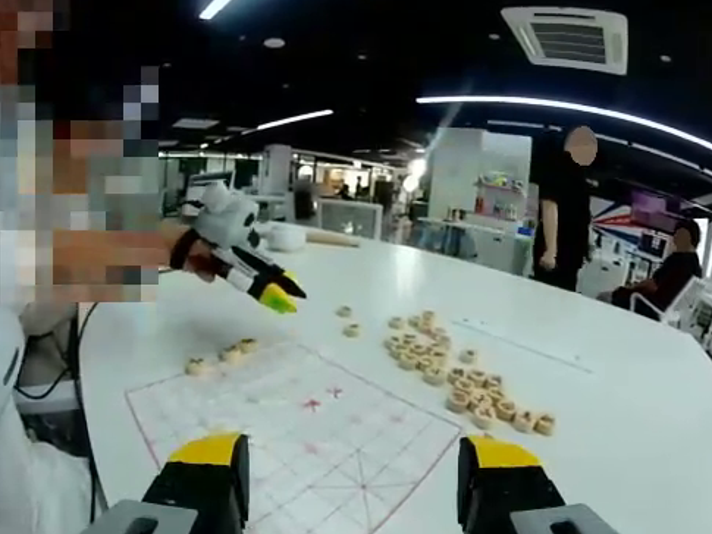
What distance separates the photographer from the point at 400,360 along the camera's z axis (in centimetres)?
39.3

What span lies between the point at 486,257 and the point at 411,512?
3318 mm

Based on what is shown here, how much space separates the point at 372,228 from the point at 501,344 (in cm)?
160.3

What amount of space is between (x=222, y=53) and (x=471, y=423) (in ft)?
13.209

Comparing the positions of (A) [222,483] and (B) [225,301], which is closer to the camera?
(A) [222,483]

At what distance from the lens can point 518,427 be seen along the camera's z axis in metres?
0.266

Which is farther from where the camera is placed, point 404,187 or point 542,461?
point 404,187

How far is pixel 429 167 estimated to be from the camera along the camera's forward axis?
16.825 feet

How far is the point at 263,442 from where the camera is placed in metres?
0.238

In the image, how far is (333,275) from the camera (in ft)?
2.611

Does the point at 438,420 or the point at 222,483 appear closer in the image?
the point at 222,483

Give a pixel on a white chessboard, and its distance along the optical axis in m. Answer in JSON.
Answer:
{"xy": [303, 448], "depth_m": 0.239}

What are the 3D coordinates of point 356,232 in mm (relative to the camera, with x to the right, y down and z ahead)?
(0, -231, 2058)

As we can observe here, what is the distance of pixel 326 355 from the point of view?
1.330 ft

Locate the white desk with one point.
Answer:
(642, 424)

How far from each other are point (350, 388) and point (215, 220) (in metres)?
0.273

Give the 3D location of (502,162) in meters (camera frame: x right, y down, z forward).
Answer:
(2.012, -1.486, 3.759)

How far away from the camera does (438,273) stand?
900 millimetres

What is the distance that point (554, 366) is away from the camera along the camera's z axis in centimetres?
40.2
